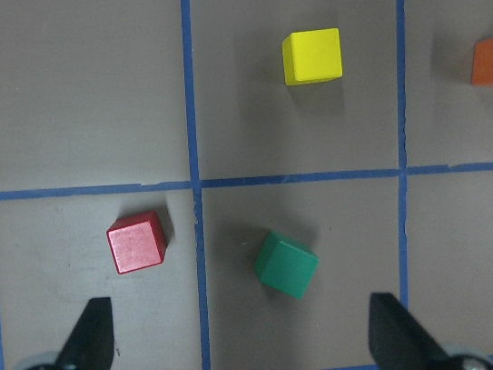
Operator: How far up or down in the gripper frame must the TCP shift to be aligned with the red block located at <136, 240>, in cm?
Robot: The gripper's vertical error to the red block located at <136, 240>, expressed in its own frame, is 6.2 cm down.
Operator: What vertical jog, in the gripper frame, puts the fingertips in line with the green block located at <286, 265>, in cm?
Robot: For the arm to point straight at the green block located at <286, 265>, its up/down shift in the end effector's frame is 9.0 cm down.
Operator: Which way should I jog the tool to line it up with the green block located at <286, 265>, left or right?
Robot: To reach the green block located at <286, 265>, the hand has to go right.
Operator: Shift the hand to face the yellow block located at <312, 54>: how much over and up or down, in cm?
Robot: The planar move that aligns the end effector with the yellow block located at <312, 54> is 9.4 cm right and 12.7 cm up.
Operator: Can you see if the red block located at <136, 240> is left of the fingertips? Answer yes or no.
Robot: Yes
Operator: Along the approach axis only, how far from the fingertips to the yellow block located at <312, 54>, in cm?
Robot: The yellow block located at <312, 54> lies ahead of the gripper tips, along the gripper axis, by 28.2 cm.
